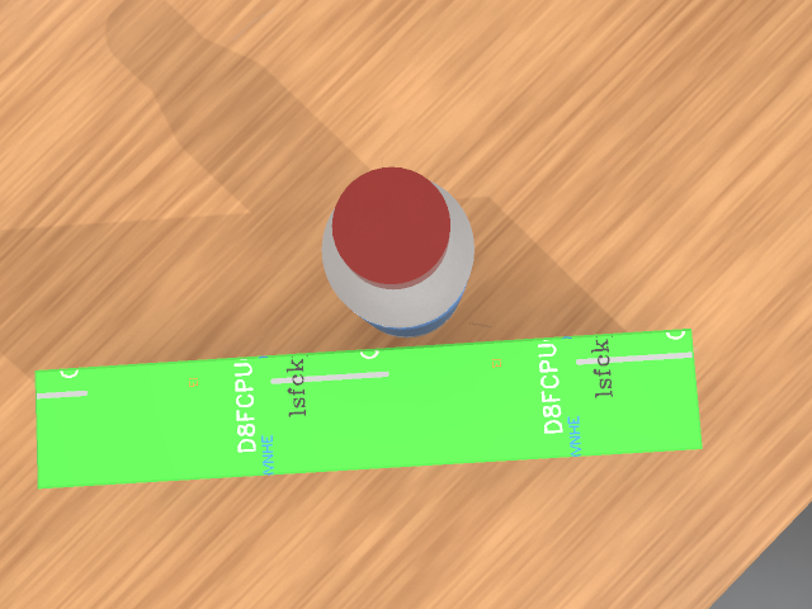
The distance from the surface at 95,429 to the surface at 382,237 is 12.1 centimetres.
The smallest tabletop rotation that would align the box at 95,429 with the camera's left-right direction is 4°.
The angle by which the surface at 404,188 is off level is 0°.
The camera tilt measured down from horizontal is 85°.
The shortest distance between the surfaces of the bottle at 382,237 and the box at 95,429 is 0.6 centimetres.
